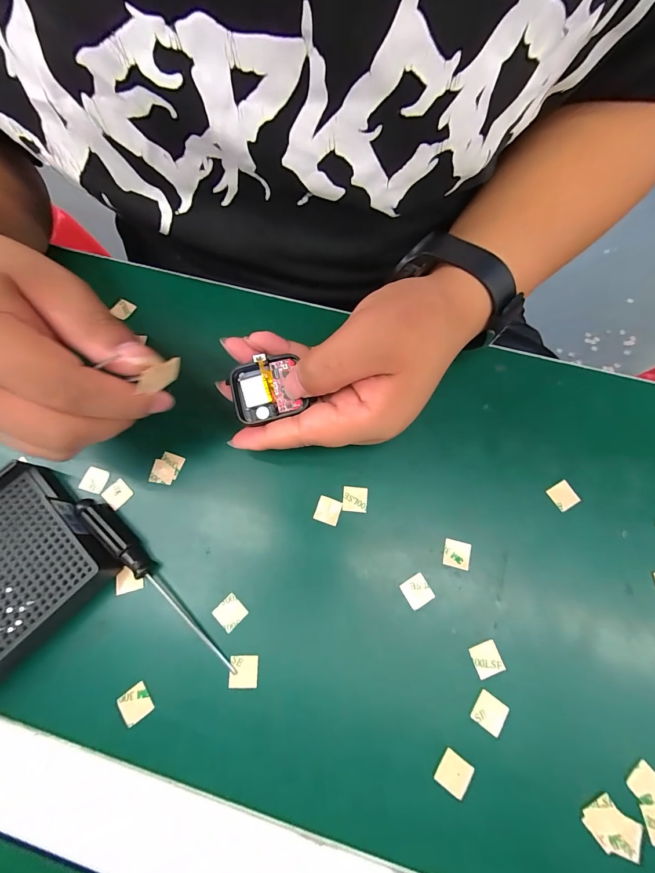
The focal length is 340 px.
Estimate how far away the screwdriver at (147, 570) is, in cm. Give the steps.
Edges: (75, 509), (234, 668)
True span across the view ≈ 12.8 cm
Span in pixels = √((234 - 75)² + (668 - 509)²) = 225 px
Depth = focal length × true span / span in pixels = 340 × 12.8 / 225 = 19.3 cm
